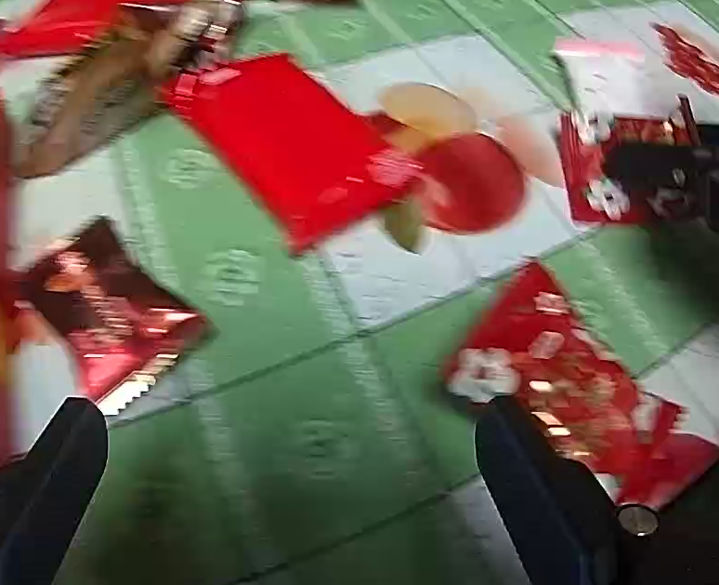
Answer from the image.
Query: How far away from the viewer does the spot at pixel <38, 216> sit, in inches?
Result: 8.1 inches.
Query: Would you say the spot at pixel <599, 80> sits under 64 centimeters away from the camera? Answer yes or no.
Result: Yes.
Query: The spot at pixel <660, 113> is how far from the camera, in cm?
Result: 26.3 centimeters.
